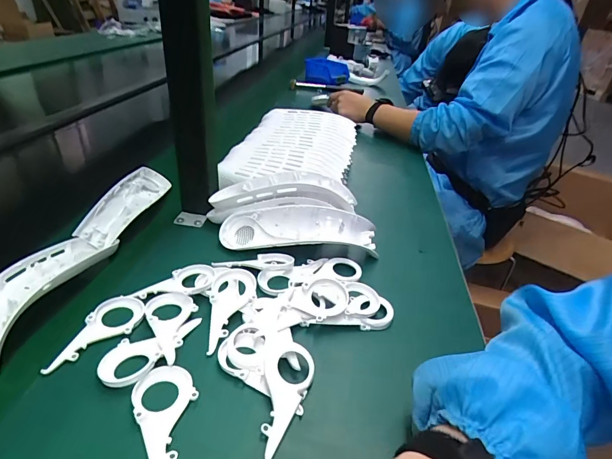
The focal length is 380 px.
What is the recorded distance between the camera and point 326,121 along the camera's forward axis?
83.9 centimetres

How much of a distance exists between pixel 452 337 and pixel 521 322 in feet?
0.761

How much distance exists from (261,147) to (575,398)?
20.91 inches

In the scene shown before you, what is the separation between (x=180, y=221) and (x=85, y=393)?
26.4cm

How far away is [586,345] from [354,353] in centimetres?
18.3

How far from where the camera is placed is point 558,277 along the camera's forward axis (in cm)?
135.0

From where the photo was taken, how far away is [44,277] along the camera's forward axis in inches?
15.25

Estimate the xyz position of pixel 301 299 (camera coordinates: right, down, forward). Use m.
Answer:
(-0.004, 0.072, 0.388)

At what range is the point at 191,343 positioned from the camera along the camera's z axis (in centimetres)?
34.2

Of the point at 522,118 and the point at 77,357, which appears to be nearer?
the point at 77,357

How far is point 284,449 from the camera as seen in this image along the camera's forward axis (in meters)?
0.278

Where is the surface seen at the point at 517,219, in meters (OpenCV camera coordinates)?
(0.620, -0.028, 1.110)

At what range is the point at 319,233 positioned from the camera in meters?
0.478

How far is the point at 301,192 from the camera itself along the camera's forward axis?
0.479 meters

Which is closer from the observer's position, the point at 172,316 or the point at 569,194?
the point at 172,316

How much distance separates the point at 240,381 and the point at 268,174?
31.8 cm

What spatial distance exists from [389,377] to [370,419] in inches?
1.87

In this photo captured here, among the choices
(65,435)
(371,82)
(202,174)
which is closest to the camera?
(65,435)

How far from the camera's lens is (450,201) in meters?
1.023

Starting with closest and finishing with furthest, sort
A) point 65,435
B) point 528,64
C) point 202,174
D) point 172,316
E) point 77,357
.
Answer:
point 65,435
point 77,357
point 172,316
point 202,174
point 528,64

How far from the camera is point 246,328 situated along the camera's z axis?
359mm

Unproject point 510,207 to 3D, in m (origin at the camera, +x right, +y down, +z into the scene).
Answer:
(0.567, -0.060, 1.048)

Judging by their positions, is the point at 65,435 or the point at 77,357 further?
the point at 77,357
